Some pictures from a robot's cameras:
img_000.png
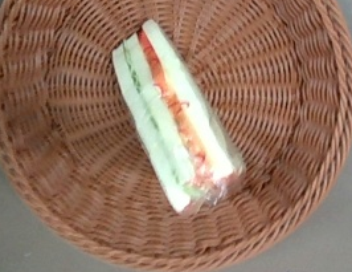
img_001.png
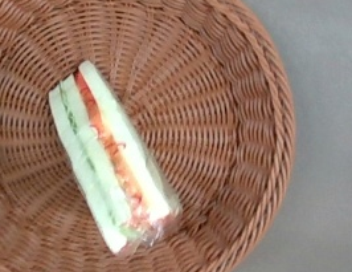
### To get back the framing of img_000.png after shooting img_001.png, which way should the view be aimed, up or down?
down

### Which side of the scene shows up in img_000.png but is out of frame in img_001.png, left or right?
left

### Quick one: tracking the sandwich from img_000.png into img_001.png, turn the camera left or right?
left

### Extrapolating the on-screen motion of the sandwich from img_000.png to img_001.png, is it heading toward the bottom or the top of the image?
the bottom

